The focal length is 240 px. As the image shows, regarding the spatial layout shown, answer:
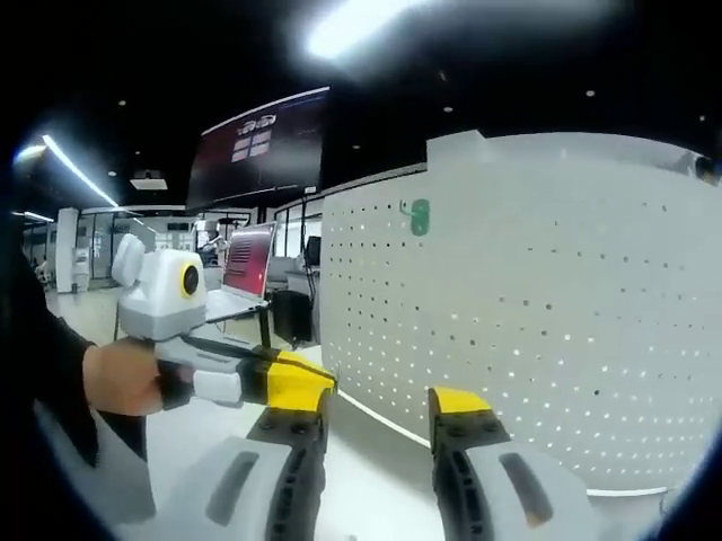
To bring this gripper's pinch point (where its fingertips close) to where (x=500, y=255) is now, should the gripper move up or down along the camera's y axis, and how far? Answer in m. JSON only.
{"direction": "up", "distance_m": 0.077}

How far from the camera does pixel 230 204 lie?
25.48 inches

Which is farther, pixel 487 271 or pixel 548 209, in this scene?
pixel 487 271

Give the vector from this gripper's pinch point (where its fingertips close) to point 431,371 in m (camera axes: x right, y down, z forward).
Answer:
(0.059, 0.063, 0.149)

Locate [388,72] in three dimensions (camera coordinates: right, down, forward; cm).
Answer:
(13.3, -202.6, 171.4)

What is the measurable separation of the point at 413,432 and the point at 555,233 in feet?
1.046

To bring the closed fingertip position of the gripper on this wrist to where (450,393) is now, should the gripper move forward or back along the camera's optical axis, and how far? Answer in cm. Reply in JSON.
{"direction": "back", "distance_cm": 3.4}

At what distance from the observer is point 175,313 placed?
0.127 meters

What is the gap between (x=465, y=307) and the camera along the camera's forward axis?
24.4 cm

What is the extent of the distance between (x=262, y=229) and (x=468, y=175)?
2.177 feet

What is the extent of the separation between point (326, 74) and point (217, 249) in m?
3.876

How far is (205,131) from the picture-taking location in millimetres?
645

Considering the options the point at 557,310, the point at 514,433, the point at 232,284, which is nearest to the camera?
the point at 557,310

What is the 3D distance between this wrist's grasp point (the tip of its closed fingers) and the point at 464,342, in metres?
0.147

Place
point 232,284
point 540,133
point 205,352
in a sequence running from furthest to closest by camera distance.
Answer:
point 540,133 → point 232,284 → point 205,352

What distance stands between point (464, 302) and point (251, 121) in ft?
2.715

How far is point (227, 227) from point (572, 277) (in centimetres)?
559.9

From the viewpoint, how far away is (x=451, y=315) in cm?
25.6

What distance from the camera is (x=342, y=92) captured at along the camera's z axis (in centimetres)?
208.8

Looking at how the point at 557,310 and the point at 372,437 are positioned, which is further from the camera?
the point at 372,437

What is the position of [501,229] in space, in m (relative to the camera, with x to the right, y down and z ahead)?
(0.125, -0.047, 0.210)

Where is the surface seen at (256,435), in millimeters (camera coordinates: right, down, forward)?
(-44, 59, 65)

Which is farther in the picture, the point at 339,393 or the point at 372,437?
the point at 339,393

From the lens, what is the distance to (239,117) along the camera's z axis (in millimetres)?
602

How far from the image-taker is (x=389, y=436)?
0.989ft

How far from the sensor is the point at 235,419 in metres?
0.291

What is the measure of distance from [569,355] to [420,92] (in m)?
2.718
